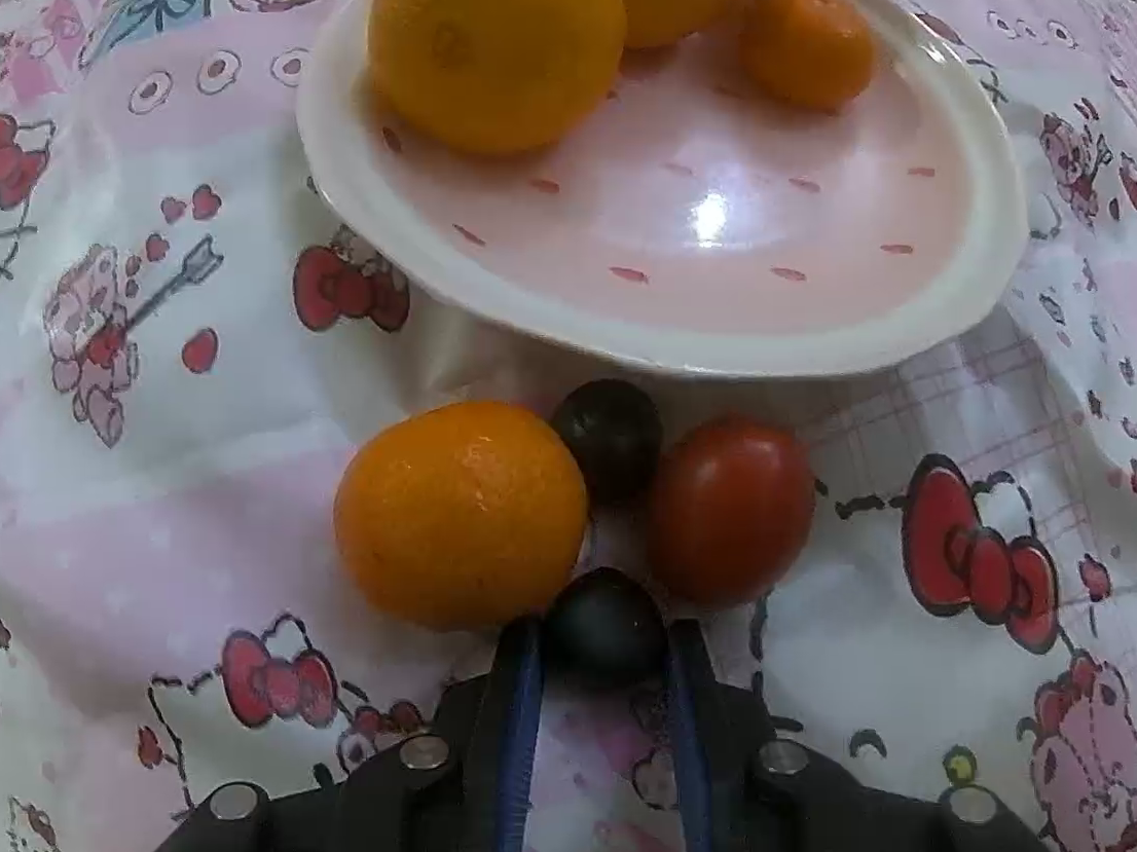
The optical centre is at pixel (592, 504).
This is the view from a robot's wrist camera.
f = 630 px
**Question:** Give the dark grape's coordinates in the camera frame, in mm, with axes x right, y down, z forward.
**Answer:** 1, 29, 112

